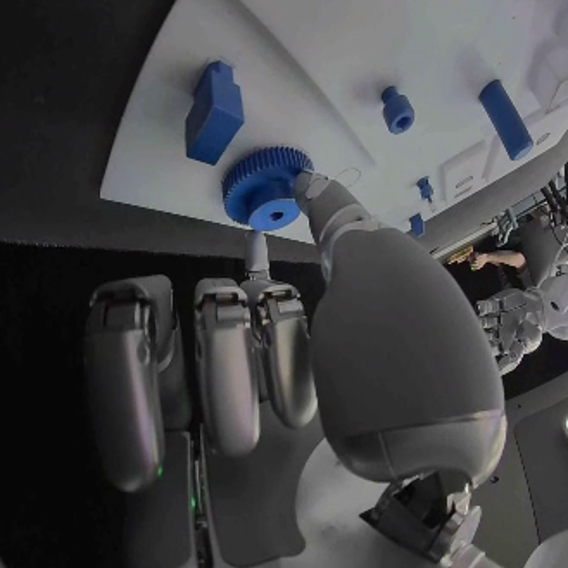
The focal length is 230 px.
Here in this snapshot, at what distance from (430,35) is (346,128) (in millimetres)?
61

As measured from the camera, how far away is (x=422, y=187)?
187 mm

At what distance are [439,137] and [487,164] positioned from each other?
0.130 metres

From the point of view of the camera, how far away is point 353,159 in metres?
0.138

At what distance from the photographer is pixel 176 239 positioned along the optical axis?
0.166 m

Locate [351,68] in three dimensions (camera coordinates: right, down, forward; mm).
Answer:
(23, -63, 68)

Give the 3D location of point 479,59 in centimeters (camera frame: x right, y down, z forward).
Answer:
(8.8, -8.3, 6.2)

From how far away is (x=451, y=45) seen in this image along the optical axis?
0.058 meters

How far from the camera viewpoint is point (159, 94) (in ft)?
0.227

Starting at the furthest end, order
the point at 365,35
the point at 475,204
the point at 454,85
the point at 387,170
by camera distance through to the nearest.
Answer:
the point at 475,204 → the point at 387,170 → the point at 454,85 → the point at 365,35

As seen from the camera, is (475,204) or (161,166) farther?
(475,204)

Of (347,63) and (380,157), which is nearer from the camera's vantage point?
(347,63)

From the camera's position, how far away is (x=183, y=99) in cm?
7.5

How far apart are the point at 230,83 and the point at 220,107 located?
1.3 cm

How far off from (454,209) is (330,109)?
34.0 centimetres

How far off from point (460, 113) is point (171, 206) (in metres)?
0.180

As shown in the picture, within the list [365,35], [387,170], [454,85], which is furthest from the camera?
[387,170]

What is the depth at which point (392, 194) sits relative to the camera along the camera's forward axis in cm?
19.6

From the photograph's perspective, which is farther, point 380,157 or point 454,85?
point 380,157

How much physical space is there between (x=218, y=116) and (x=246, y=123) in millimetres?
38

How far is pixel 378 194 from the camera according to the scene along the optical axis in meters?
0.190

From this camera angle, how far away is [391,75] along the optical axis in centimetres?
7.2

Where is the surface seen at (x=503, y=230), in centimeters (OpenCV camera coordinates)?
(133.5, -23.6, 100.2)
